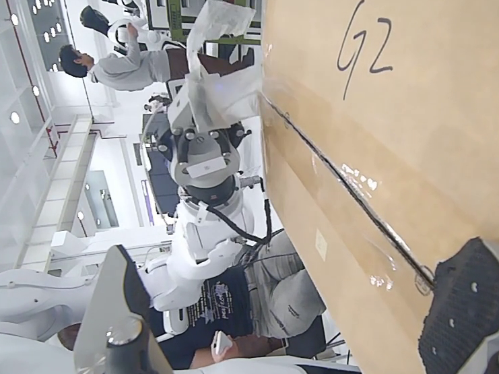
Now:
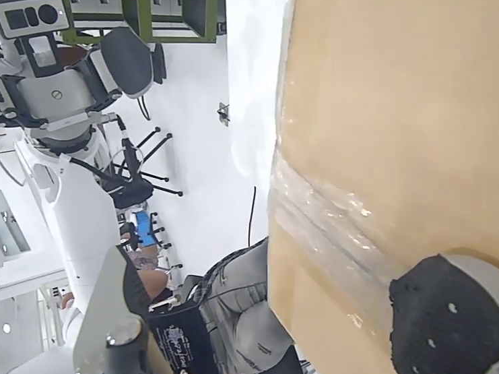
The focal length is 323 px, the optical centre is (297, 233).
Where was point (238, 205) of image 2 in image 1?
hidden
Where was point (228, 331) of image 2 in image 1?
[266, 293]
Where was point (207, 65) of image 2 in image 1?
hidden
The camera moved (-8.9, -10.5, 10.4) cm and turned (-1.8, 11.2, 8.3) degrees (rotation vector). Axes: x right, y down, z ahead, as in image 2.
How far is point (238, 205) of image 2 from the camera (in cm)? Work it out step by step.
Same point in image 1: hidden, so can't triangulate
Depth by eye ≈ 222.1 cm
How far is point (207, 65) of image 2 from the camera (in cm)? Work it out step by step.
Same point in image 1: hidden, so can't triangulate
Depth by eye ≈ 204.7 cm
